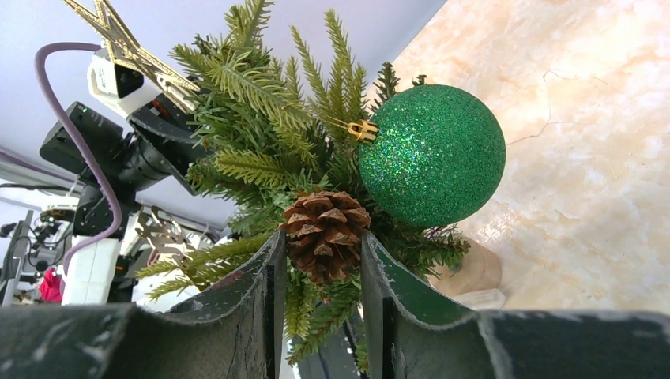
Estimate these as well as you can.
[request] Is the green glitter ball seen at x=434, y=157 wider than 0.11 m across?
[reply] no
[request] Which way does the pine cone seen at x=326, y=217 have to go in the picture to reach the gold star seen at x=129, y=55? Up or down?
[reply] up
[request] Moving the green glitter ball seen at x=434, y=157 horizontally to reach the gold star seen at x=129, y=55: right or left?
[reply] left
